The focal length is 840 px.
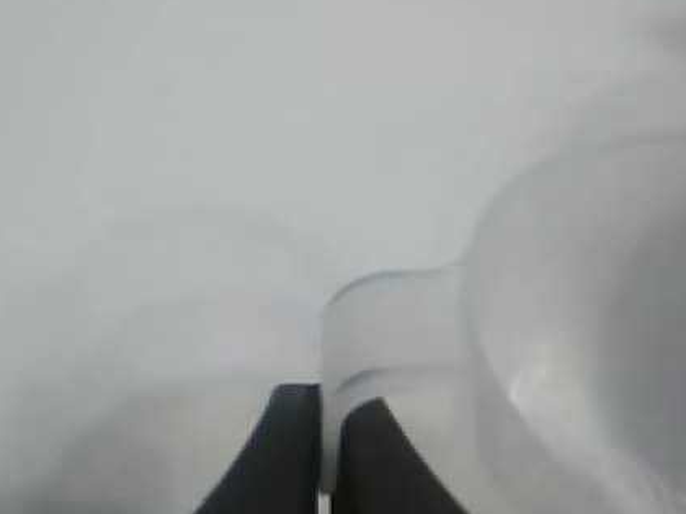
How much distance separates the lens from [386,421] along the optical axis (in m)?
0.104

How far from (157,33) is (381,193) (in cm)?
9.4

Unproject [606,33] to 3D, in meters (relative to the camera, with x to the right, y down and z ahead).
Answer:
(0.091, -0.078, 0.293)

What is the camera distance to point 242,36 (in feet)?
0.905

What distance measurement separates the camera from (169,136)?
25.2 cm

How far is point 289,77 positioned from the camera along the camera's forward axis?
267 millimetres

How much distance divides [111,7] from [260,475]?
0.230 m

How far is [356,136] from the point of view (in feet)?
0.843

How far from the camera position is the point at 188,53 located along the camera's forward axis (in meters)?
0.270

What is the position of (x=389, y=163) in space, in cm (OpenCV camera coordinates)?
(1.4, -2.8, 25.3)

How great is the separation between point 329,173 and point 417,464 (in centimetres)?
16.1

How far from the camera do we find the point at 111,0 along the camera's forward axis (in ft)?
0.938

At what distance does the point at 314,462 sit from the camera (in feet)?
0.326

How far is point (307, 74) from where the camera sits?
268mm

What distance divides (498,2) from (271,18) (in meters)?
0.081

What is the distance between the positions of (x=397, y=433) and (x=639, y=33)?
239 mm

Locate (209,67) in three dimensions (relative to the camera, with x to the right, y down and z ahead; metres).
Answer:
(-0.042, -0.060, 0.266)
